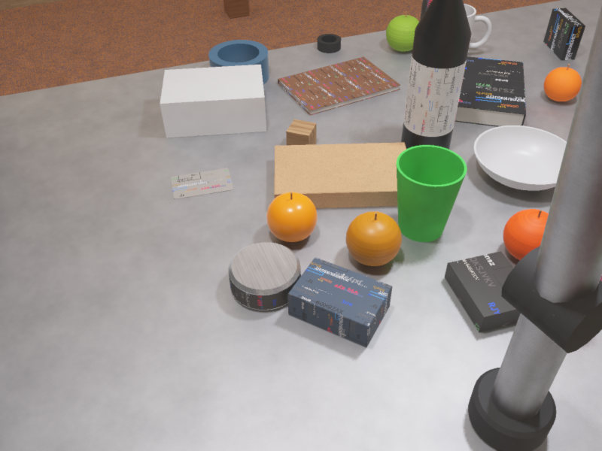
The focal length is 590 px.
1. Does the camera see the card at (x=201, y=183) from a shorter distance than the cup at (x=427, y=200)? Return JSON.
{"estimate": false}
2. Does the camera see the can at (x=263, y=275) from a shorter distance than the spot at pixel (x=430, y=443)? Return JSON.
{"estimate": false}
3. Does the camera see the spot at pixel (x=573, y=286) from a shorter distance than the spot at pixel (x=156, y=84)? Return JSON.
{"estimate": true}
4. Does the camera see the spot at pixel (x=278, y=370) from a shorter distance than the spot at pixel (x=522, y=366)? Return JSON.
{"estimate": false}
5. Does the camera see the spot at pixel (x=38, y=138) from a shorter distance than the spot at pixel (x=574, y=342)? Return JSON.
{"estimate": false}
6. Measure the straight-line distance from the cup at (x=427, y=200) to the card at (x=201, y=183). Use millimetres. Roughly is fine. Return JSON.
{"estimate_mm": 336}
